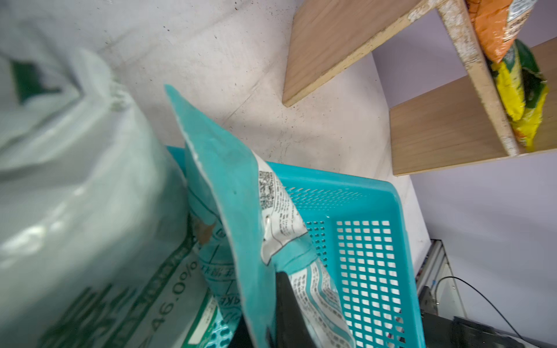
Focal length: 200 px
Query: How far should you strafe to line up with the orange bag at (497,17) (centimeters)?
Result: Should be 22.3 cm to the right.
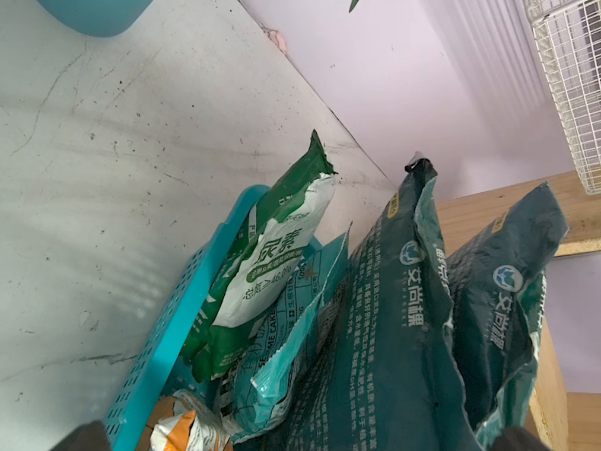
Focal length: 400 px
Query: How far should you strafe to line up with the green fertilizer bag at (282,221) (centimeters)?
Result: Should be 1.4 cm to the left.
